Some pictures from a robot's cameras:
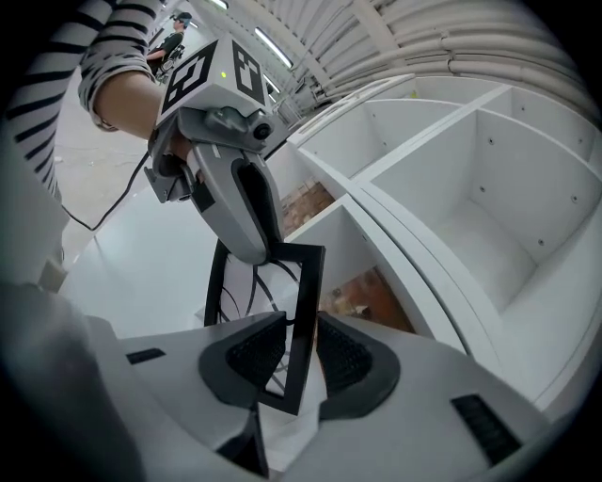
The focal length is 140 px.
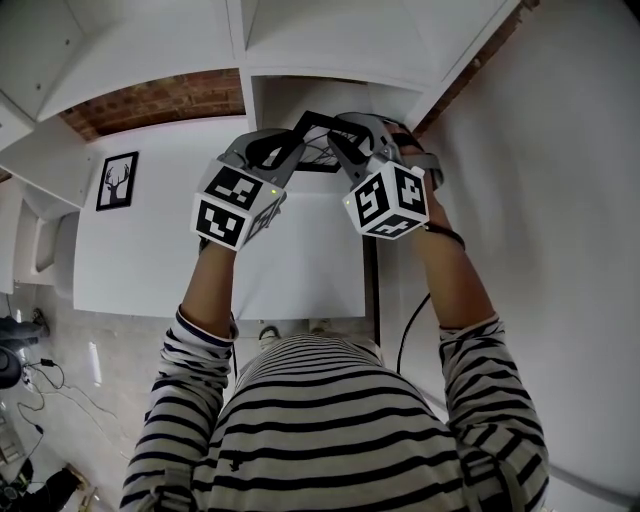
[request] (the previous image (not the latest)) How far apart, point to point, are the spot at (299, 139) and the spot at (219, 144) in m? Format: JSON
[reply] {"answer_m": 0.497}
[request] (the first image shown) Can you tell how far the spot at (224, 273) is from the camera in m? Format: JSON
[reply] {"answer_m": 0.138}
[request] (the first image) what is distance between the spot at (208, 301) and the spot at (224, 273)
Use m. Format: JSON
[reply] {"answer_m": 0.038}
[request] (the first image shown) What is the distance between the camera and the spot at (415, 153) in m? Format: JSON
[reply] {"answer_m": 0.151}
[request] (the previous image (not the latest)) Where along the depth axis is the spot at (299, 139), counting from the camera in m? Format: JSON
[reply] {"answer_m": 0.475}
